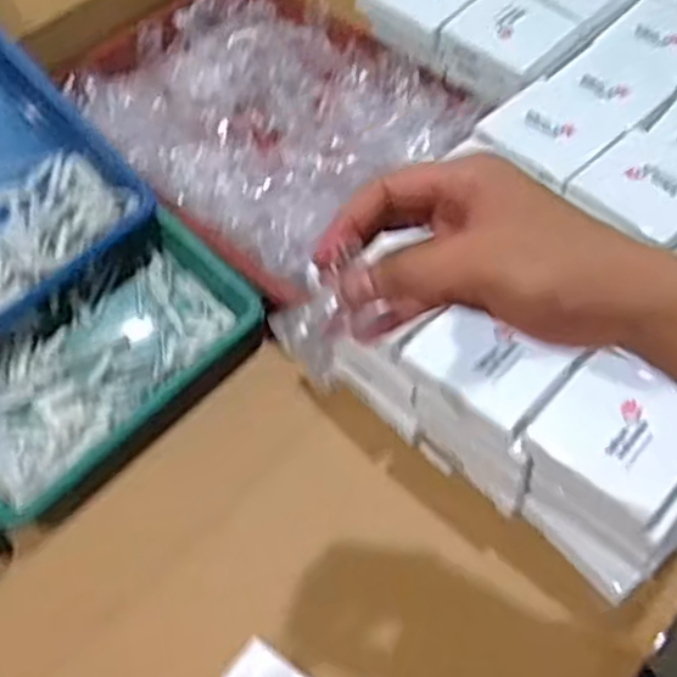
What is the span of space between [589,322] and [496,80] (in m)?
0.403

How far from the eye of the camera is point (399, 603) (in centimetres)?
57.8

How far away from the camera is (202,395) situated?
25.52 inches

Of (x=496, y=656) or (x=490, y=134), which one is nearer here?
(x=496, y=656)

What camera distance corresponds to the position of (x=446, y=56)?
756 mm

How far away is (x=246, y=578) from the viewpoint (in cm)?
58.5

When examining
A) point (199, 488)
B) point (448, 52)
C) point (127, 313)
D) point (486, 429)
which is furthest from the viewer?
point (448, 52)

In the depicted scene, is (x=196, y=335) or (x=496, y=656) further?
(x=196, y=335)

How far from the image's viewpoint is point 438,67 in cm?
77.3

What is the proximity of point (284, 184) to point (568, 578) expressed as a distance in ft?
1.268

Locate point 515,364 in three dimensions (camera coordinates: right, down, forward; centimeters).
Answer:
(11.1, 1.6, 55.9)

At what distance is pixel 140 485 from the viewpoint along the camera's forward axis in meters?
0.620

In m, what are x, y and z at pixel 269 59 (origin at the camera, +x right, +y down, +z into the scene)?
(-0.064, -0.262, 0.834)

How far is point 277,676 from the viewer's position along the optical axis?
546mm

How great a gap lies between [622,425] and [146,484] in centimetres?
31.7

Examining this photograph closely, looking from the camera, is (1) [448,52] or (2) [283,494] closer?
(2) [283,494]

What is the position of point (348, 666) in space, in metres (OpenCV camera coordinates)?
(0.007, 0.203, 0.559)

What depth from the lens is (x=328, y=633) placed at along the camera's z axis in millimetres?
567

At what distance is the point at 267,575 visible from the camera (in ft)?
1.916

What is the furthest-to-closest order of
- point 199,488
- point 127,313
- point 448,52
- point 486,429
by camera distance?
1. point 448,52
2. point 127,313
3. point 199,488
4. point 486,429

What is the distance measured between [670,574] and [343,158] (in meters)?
0.414

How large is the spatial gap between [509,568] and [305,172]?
36.7cm

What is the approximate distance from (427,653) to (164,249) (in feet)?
1.166
